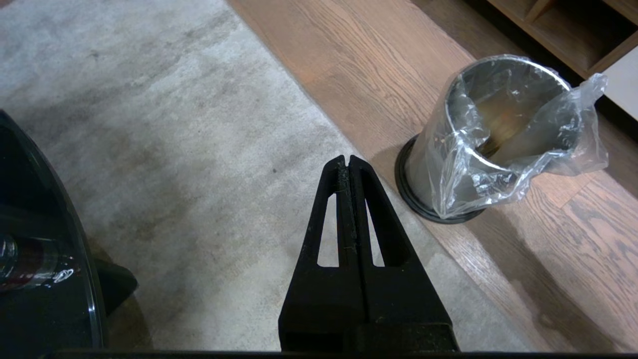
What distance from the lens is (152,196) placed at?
2.564 ft

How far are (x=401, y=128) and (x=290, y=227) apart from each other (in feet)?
1.24

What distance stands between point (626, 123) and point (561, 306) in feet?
1.66

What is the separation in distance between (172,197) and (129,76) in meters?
0.39

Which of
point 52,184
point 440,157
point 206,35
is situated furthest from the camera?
point 206,35

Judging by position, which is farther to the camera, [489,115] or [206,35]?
[206,35]

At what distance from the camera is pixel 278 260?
0.72m

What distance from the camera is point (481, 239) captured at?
73.4 centimetres

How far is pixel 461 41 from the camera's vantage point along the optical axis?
913 mm

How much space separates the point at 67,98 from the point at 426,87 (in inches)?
38.43

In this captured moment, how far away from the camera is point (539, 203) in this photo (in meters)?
0.76

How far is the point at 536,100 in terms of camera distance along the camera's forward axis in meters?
0.53

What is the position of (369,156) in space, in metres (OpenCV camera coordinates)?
(0.127, -0.077, 0.807)

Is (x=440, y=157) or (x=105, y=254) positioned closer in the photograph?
(x=440, y=157)

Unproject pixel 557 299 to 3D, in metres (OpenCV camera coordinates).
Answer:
(0.514, 0.239, 0.691)

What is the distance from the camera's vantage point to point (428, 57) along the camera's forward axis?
0.90 metres

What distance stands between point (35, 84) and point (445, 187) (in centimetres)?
110.0

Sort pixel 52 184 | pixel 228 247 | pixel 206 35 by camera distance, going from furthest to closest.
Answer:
pixel 206 35
pixel 228 247
pixel 52 184

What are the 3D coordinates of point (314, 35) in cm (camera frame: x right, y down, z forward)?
(-0.9, -44.2, 93.6)

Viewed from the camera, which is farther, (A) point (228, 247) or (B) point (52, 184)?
(A) point (228, 247)

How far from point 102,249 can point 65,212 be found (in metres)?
0.54

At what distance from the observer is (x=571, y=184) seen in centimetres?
76.7

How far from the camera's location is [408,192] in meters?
0.74
